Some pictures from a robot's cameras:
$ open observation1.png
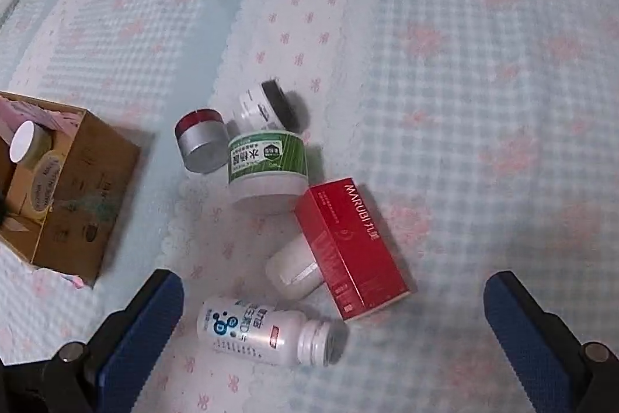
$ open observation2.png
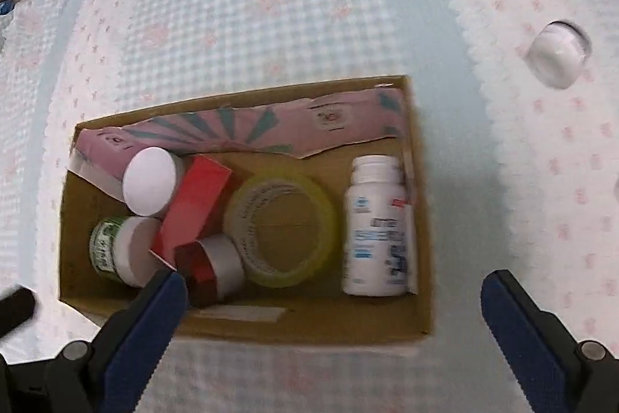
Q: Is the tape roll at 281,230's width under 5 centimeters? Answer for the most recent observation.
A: Nope.
